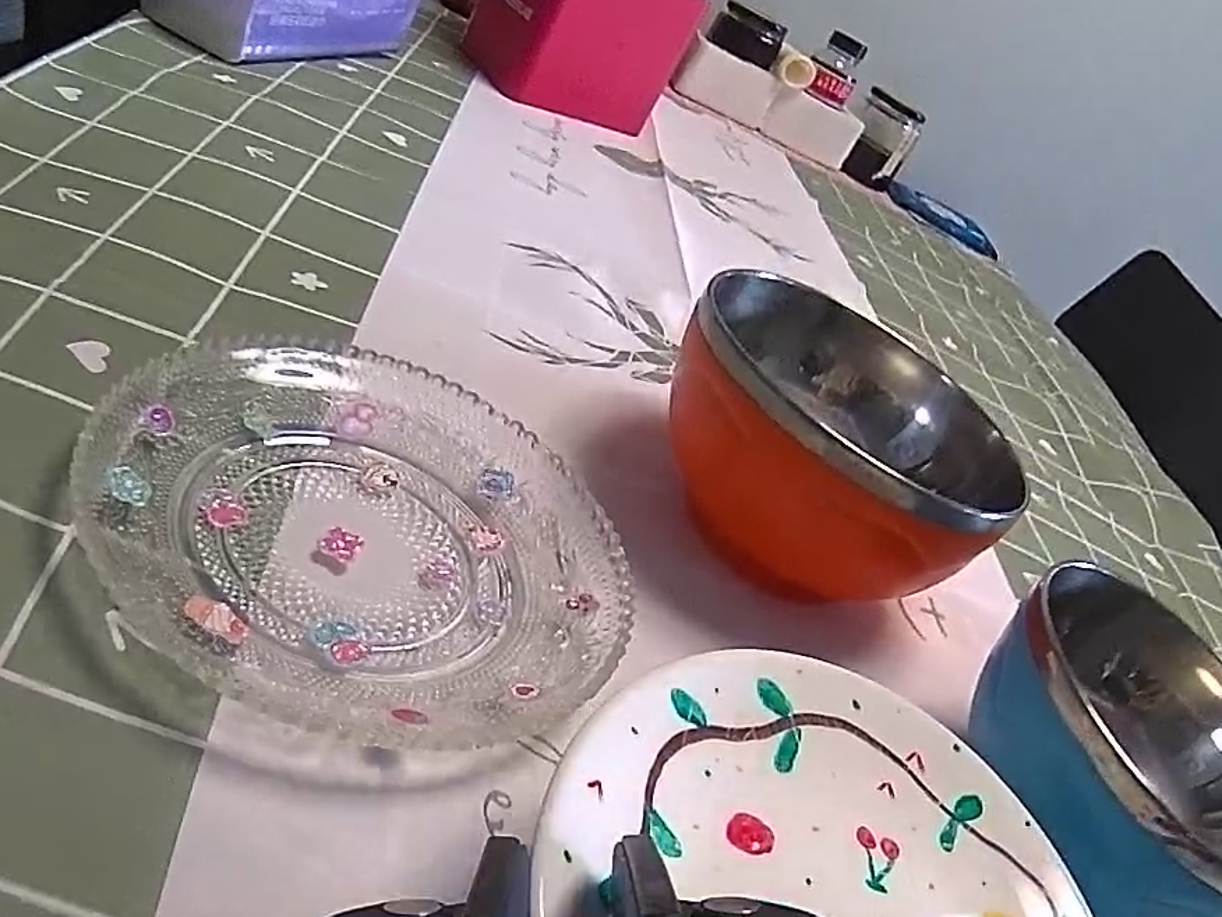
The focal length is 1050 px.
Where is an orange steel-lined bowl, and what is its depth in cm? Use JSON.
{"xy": [839, 445], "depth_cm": 28.4}
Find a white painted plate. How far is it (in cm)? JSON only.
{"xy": [804, 815], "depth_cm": 20.7}
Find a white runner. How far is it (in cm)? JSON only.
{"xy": [553, 243], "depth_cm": 48.3}
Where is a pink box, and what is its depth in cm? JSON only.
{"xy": [587, 34], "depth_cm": 63.3}
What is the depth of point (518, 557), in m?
0.301
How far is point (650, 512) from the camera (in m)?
0.351
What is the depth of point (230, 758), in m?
0.210
